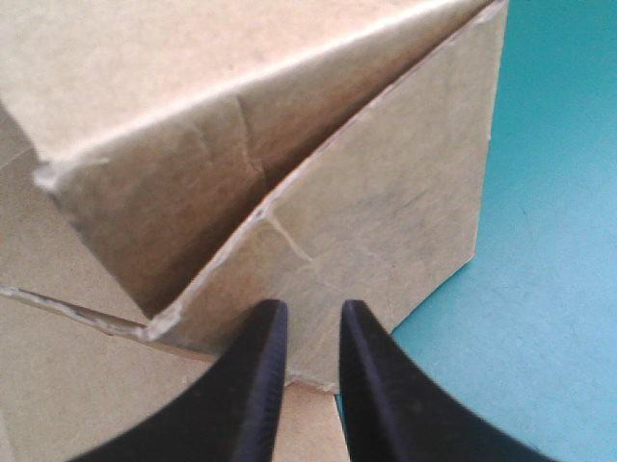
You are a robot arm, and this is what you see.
Prompt: From the wrist camera's point of view, how high or low is the box seen at (236, 156) relative to the gripper's aim? Roughly is fine.
Response: 5 cm up.

Prompt: which way to nudge the arm for the box seen at (236, 156), left or right
Response: Left.

